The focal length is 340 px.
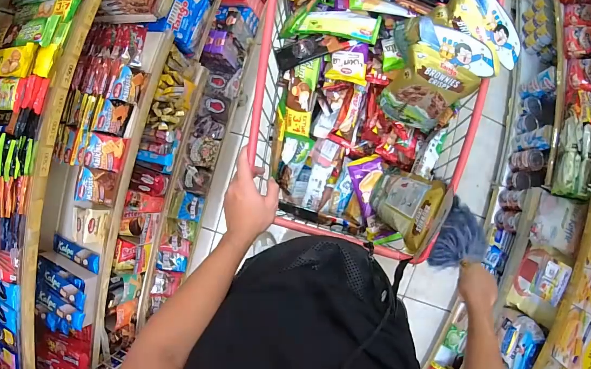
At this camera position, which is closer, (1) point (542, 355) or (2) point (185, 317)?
(2) point (185, 317)

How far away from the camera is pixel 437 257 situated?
64.6cm

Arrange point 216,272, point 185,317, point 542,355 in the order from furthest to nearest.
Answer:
point 542,355 → point 216,272 → point 185,317

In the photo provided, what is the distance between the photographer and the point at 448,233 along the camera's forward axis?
2.065ft

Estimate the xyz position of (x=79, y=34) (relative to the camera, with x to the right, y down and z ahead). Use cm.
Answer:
(-34.3, -27.1, 43.4)

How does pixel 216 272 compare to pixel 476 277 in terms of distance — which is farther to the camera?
pixel 476 277

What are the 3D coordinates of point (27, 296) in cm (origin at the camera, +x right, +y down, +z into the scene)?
(-47.8, 18.5, 42.9)

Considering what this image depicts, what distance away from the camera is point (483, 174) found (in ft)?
3.888

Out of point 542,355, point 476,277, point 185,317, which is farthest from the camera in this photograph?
point 542,355

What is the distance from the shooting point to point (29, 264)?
1.411ft

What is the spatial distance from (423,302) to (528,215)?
1.798 feet

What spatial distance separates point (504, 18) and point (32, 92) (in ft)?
2.303

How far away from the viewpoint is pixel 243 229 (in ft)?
1.574

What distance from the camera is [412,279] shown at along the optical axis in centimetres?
119.4

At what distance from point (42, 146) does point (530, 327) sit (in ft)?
3.805

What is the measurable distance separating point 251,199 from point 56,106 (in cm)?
36.3

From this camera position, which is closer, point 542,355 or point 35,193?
point 35,193

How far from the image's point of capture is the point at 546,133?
0.852 meters

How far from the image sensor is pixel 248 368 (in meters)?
0.249

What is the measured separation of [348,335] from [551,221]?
2.638ft

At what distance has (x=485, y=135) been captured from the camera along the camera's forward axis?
122.3 cm

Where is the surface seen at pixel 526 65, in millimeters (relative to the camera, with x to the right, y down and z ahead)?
(930, -512, 1041)

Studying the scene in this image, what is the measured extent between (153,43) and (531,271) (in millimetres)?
1164
